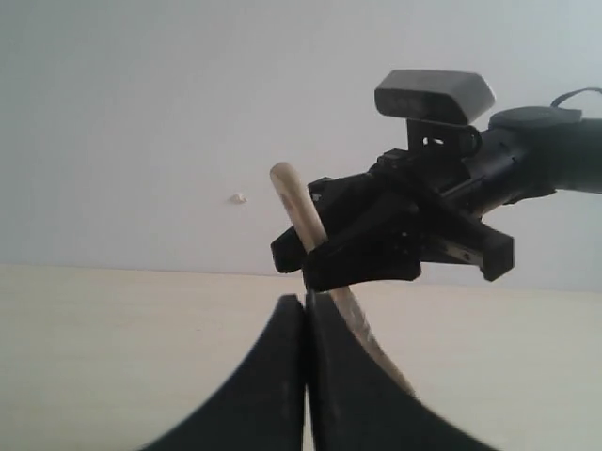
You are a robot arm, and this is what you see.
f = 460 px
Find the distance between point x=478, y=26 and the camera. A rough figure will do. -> 75 centimetres
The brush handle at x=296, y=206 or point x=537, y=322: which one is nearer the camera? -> The brush handle at x=296, y=206
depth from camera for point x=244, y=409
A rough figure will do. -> 7 centimetres
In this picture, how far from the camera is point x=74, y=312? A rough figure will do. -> 62 centimetres
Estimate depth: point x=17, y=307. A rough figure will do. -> 61 centimetres
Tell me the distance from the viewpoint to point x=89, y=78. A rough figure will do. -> 67 centimetres
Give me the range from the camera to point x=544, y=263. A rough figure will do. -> 93 centimetres
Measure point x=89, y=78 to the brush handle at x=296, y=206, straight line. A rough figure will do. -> 55 centimetres
